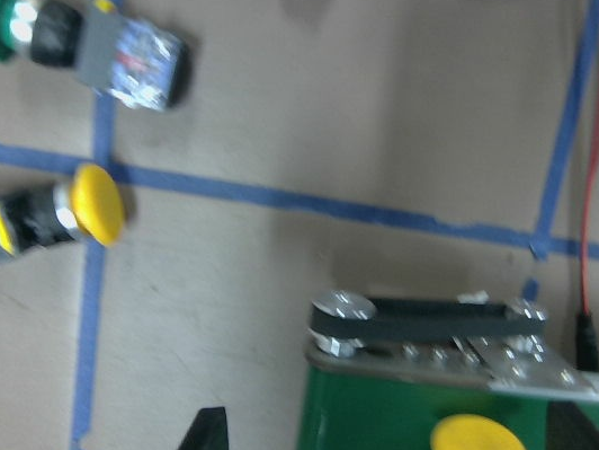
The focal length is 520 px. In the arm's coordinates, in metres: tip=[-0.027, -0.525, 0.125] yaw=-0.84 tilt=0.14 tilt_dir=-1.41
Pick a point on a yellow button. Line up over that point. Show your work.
Yellow button: at (475, 449)
Where the gripper would land: (355, 337)
Error right in the picture ≈ 0.050 m
Error up in the picture ≈ -0.049 m
Picture right, in the arm's axes = (cos(yaw), sin(yaw)) = (cos(-0.84), sin(-0.84)) = (0.667, -0.745)
Picture up, in the arm's axes = (-sin(yaw), cos(yaw)) = (0.745, 0.667)
Move = error right * picture right + error up * picture up = 0.050 * (0.667, -0.745) + (-0.049) * (0.745, 0.667) = (-0.003, -0.070) m
Goal = tip + move = (-0.027, -0.525) + (-0.003, -0.070) = (-0.030, -0.595) m
Length of the move = sqrt((-0.003)^2 + (-0.070)^2) = 0.070 m
Lined up already (within 0.02 m)? 0.070 >= 0.02, so no
